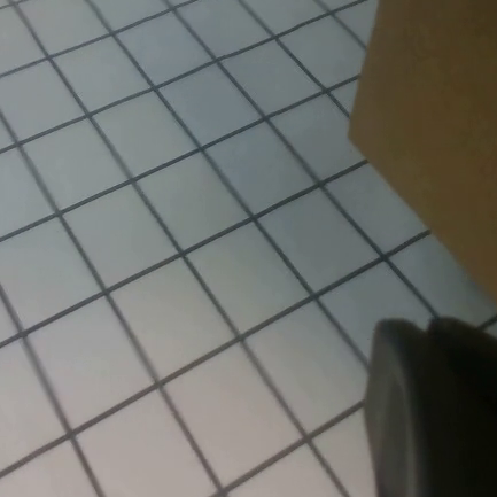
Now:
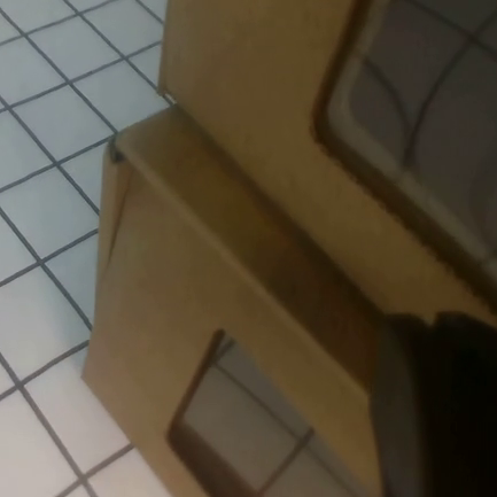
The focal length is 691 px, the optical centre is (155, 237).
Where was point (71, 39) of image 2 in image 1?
out of view
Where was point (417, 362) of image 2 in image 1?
on the gripper
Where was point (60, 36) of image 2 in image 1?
out of view
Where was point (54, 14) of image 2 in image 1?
out of view
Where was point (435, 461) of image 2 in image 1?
on the gripper
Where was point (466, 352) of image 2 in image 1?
on the gripper
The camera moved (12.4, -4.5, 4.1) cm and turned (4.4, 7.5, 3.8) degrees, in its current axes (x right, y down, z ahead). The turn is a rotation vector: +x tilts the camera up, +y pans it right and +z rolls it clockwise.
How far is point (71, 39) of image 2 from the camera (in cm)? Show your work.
In image 1: out of view, so can't triangulate
Estimated depth ≈ 46.8 cm
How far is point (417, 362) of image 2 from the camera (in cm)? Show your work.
In image 1: it moves with the camera, so can't triangulate
Estimated depth ≈ 9.3 cm
